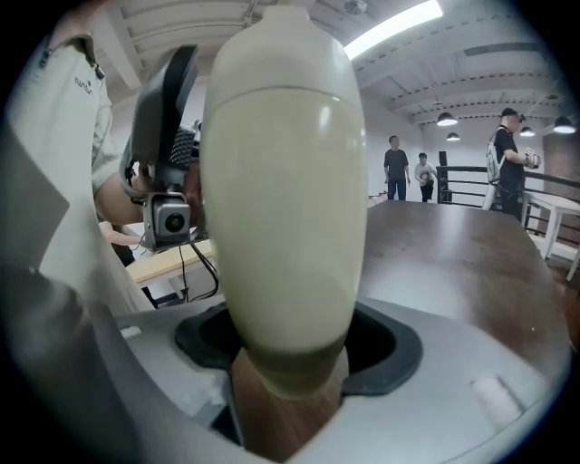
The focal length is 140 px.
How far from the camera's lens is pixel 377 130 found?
7.637 ft
